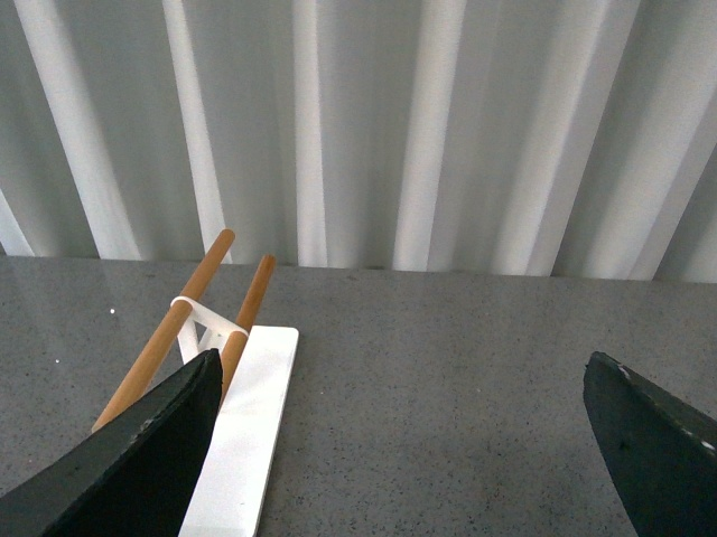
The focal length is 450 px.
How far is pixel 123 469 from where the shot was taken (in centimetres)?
6.5

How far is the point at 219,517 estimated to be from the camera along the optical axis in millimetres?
337

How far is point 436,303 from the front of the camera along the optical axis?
606 mm

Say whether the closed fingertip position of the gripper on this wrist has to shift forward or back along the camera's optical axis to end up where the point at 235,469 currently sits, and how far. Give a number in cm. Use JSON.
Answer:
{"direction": "forward", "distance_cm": 27.0}

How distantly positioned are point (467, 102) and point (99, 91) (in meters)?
0.45

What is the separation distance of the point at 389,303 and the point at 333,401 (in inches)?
7.45

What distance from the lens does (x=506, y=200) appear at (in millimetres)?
638

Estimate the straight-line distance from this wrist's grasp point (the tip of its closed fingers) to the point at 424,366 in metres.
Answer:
0.41

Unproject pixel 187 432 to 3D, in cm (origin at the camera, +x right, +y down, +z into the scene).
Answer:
(-3.2, 3.0, 8.4)

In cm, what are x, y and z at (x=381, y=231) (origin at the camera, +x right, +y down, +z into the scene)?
(3.4, -6.6, 66.7)

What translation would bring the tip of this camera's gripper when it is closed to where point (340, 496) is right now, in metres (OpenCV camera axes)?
(-0.024, 0.158, 0.260)

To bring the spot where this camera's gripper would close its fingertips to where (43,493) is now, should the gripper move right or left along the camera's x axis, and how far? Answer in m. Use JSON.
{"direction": "left", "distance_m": 0.051}

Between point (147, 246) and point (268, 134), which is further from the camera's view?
point (147, 246)

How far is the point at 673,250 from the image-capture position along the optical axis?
67.1 cm

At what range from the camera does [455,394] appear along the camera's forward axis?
0.46m

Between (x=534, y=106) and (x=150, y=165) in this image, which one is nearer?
(x=534, y=106)

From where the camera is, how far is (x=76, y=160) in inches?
22.68

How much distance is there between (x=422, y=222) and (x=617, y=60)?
11.68 inches

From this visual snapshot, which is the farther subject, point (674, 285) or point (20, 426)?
point (674, 285)

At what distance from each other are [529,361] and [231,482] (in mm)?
341

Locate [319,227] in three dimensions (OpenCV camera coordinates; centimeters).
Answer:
(-5.4, -6.7, 63.1)

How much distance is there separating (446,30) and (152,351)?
17.55 inches

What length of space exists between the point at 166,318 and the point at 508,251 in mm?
510

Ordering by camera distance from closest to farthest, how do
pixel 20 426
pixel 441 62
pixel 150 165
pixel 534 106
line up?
pixel 20 426 → pixel 441 62 → pixel 534 106 → pixel 150 165

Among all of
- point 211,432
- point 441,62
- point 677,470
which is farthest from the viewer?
point 441,62

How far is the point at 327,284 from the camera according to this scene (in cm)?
64.0

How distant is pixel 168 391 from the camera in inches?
3.24
